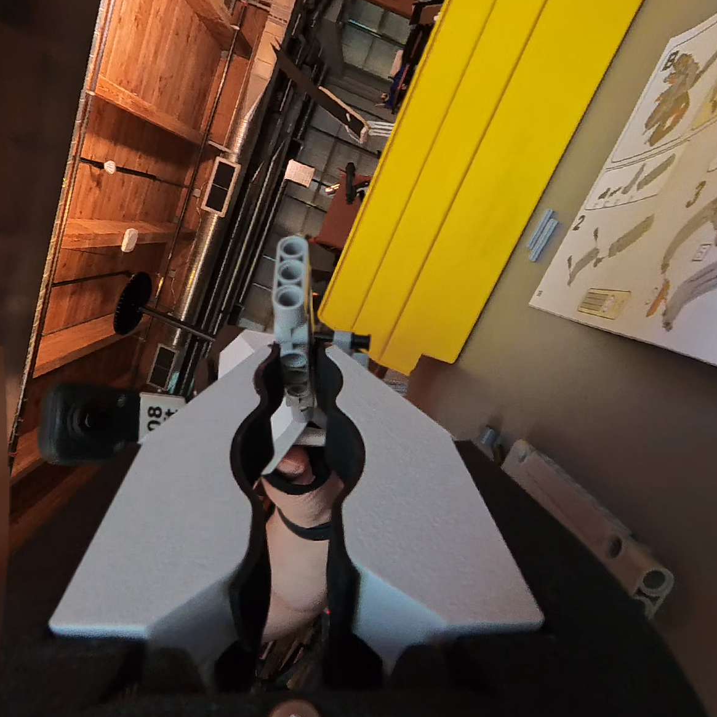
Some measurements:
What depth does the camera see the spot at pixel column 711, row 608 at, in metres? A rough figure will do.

About 0.11 metres.

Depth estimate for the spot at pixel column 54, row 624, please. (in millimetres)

About 58 millimetres.

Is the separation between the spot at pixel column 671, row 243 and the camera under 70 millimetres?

No.

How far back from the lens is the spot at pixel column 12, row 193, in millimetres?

About 2572 millimetres.

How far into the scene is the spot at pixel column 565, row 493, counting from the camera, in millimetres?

About 156 millimetres.

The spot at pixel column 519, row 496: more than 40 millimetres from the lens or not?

Yes.

